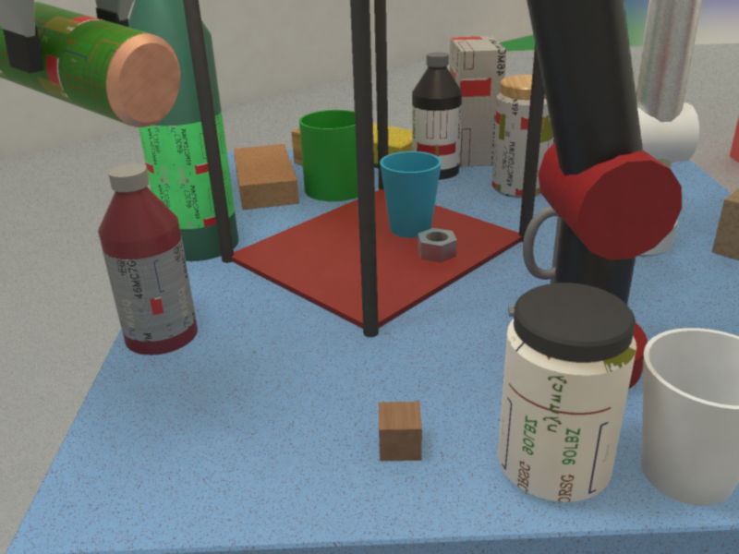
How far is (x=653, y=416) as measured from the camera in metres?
0.45

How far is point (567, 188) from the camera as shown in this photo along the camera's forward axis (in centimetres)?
49.6

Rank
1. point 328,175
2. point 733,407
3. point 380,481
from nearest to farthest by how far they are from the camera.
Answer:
point 733,407
point 380,481
point 328,175

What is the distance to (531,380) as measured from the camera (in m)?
0.42

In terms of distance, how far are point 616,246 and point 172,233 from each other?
0.35 meters

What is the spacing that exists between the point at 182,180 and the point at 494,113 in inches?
18.21

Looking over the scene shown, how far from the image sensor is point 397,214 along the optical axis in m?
0.79

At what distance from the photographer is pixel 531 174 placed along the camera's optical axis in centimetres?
75.5

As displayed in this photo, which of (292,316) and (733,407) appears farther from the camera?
(292,316)

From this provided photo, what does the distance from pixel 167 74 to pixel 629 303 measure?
1.574 feet

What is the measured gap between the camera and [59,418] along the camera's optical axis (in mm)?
1626

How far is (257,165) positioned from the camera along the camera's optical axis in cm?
94.4

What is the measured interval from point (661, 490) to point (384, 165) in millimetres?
458

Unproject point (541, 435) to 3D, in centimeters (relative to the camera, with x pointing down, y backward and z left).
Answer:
(9.9, -43.5, -10.7)

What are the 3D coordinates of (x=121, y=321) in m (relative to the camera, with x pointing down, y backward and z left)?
(0.040, -0.619, 0.220)

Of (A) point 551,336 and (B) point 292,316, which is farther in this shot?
(B) point 292,316

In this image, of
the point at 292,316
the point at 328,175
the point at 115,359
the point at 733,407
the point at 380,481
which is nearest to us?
the point at 733,407

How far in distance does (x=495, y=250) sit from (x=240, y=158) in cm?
40.3

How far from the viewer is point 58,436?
1.57 m

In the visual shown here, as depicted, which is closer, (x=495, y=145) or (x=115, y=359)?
(x=115, y=359)

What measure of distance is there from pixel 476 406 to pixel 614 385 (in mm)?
153

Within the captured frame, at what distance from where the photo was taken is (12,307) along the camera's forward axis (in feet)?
6.79

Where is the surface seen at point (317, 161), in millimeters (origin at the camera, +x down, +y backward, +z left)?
(-148, -892, 67)
